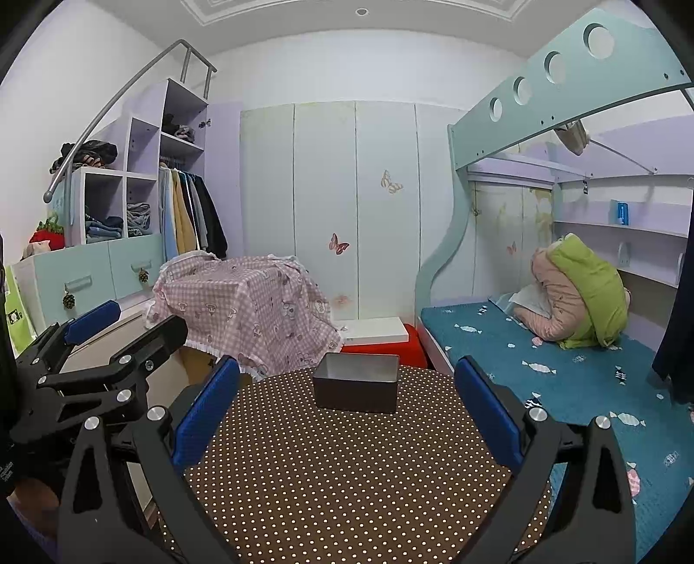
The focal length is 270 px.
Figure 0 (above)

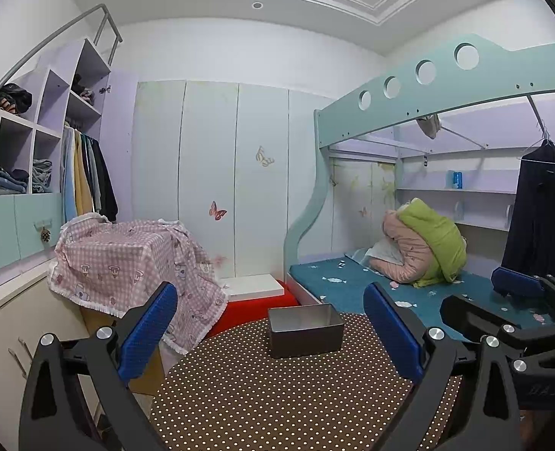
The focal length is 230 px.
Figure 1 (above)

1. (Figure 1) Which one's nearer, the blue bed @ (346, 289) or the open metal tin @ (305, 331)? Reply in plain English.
For the blue bed @ (346, 289) versus the open metal tin @ (305, 331), closer to the camera is the open metal tin.
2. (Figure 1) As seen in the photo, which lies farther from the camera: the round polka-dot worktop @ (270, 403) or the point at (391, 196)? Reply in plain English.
Ranking the round polka-dot worktop @ (270, 403) and the point at (391, 196) by depth, the farther comes out as the point at (391, 196).
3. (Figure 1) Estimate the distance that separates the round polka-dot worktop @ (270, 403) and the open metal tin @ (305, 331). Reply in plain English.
Measured in 3D, the distance from the round polka-dot worktop @ (270, 403) to the open metal tin @ (305, 331) is 15 centimeters.
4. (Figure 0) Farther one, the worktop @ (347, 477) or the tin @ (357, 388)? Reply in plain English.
Looking at the worktop @ (347, 477) and the tin @ (357, 388), the one further back is the tin.
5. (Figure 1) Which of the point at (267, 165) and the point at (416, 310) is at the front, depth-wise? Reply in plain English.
Between the point at (267, 165) and the point at (416, 310), the one more in the foreground is the point at (416, 310).
